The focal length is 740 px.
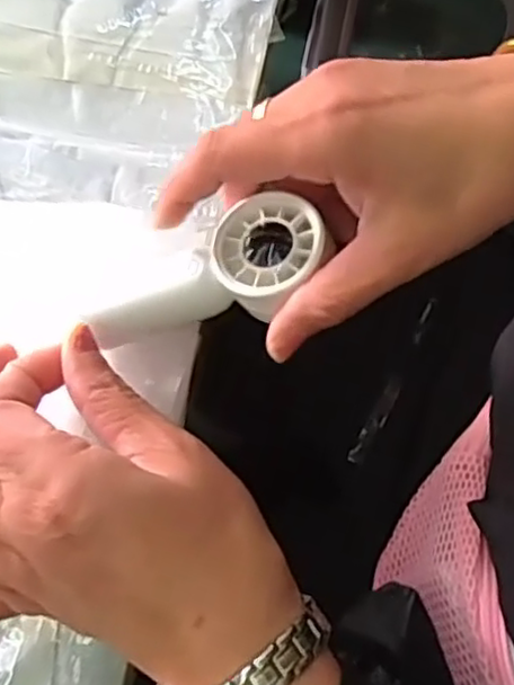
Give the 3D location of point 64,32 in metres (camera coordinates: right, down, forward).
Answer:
(-0.103, -0.165, 0.374)

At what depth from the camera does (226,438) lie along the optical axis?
22.88 inches

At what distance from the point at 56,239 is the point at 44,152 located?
50 millimetres

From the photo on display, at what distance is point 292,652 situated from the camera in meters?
0.26

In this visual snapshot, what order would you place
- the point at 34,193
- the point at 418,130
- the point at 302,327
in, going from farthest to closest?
the point at 34,193 > the point at 302,327 > the point at 418,130

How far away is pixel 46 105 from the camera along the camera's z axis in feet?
1.21

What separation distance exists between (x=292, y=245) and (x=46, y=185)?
0.460ft

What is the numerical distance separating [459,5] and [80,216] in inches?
41.97

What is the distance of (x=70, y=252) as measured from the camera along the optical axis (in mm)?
339

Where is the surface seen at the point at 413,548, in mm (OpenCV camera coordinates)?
(76, 95, 373)

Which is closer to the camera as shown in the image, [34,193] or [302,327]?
[302,327]

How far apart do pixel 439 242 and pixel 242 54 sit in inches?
7.03

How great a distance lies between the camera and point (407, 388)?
1.482 feet

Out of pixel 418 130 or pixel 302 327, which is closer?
pixel 418 130

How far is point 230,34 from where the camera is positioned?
14.63 inches

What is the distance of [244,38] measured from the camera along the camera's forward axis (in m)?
0.37

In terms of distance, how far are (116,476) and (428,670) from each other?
0.15 metres

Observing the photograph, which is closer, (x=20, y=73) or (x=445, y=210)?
(x=445, y=210)

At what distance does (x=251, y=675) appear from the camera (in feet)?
0.83

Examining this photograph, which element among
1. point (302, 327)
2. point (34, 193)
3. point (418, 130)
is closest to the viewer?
point (418, 130)

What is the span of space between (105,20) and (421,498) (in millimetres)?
295

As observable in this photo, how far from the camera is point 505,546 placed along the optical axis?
31.9 cm

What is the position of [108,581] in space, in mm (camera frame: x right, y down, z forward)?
(-45, 72, 250)
